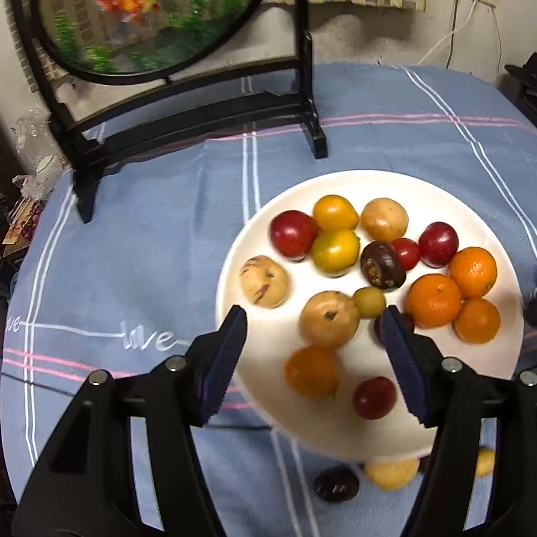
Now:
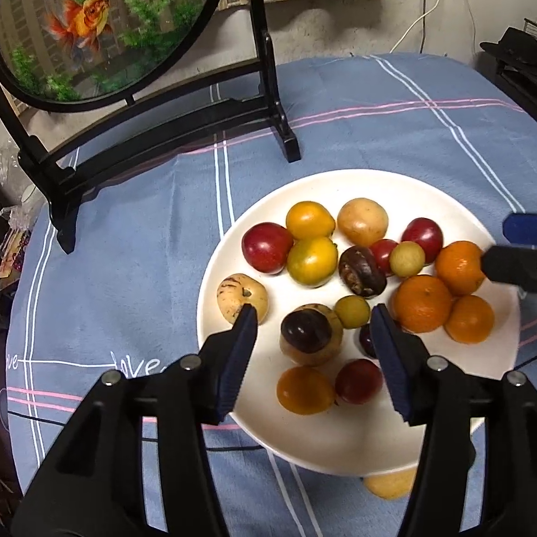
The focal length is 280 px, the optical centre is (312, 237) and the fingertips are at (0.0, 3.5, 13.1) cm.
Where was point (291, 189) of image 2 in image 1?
[319, 183]
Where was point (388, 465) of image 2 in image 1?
[390, 452]
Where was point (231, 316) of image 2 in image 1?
[253, 295]
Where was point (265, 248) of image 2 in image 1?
[291, 233]
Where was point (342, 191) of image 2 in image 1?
[367, 190]
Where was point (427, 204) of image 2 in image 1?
[445, 210]
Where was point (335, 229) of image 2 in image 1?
[358, 224]
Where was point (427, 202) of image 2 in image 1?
[445, 208]
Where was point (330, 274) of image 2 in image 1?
[351, 265]
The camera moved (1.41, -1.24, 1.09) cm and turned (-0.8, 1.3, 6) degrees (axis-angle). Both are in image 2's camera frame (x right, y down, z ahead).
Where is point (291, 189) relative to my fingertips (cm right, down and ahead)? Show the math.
Match in image 1: (319, 183)
Lens distortion: small
Without the rotation = (319, 183) rotated by (0.8, -1.3, -6) degrees = (307, 179)
Parallax in x = 307 - 291 = 16 px
Pixels from centre = 307 - 312 = -5 px
Depth = (focal length * move right - pixels from centre * move ahead) / parallax = (280 * 1.41 - (-5) * 1.09) / 16 = (394.8 - (-5.45)) / 16 = 400.25 / 16 = 25.0 cm
Right of the camera = (x - centre x) * depth / focal length = (291 - 312) * 25.0 / 280 = -1.9 cm
Down from the camera = (y - centre y) * depth / focal length = (189 - 237) * 25.0 / 280 = -4.3 cm
From the fingertips = (right, down, depth) - fingertips = (-1.9, -4.3, 25.0) - (0.0, 3.5, 13.1) = (-1.9, -7.8, 11.9) cm
Between the fingers? no
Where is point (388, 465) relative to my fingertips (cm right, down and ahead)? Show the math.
Match in image 1: (390, 452)
Lens distortion: too large to triangulate
Depth by eye ≈ 12.9 cm
Right of the camera ≈ 4.8 cm
Down from the camera ≈ 14.5 cm
From the fingertips = (right, down, depth) - fingertips = (4.8, 14.5, 12.9) - (0.0, 3.5, 13.1) = (4.8, 11.0, -0.2) cm
Between the fingers? no
